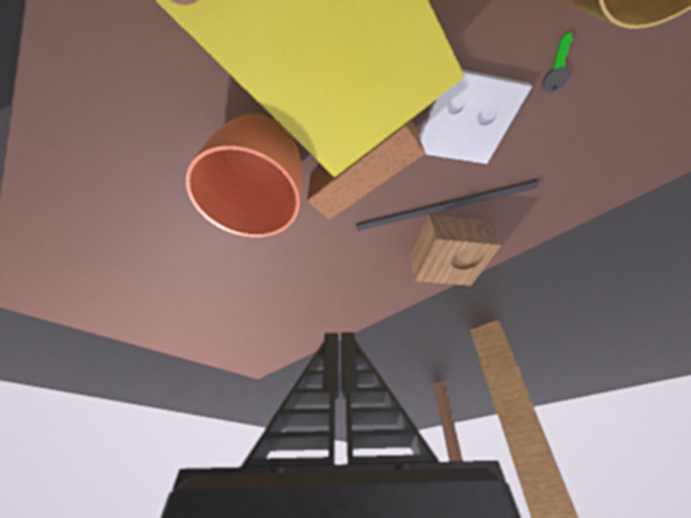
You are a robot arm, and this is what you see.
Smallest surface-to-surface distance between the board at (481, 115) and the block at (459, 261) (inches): 3.0
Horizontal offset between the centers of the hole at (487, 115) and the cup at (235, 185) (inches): 8.2
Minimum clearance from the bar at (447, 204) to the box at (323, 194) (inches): 2.1
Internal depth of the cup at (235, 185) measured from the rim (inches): 2.7
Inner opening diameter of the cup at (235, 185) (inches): 3.3
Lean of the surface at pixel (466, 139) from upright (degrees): 90
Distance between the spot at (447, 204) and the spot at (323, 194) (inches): 5.9
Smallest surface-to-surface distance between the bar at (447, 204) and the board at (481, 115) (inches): 1.6
